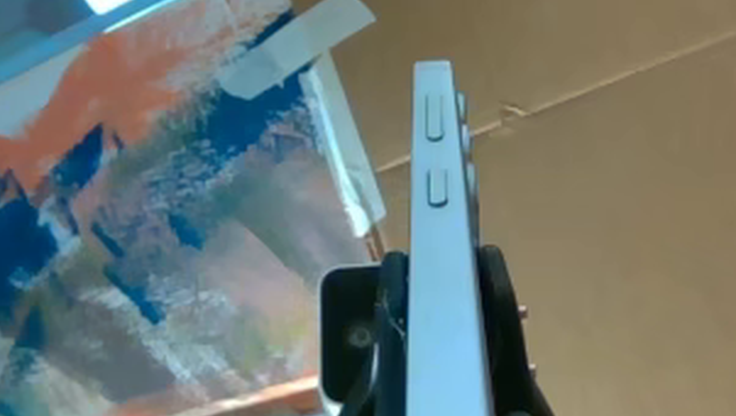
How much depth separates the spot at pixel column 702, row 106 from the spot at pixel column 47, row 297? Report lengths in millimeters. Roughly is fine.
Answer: 303
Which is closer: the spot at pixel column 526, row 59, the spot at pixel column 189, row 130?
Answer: spot at pixel column 526, row 59
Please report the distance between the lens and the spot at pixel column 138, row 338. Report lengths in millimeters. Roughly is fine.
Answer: 933
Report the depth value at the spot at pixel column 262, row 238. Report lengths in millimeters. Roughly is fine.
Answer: 864
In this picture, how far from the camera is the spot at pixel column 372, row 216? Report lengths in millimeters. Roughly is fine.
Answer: 812
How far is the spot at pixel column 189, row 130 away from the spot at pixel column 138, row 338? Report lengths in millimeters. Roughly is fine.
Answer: 246
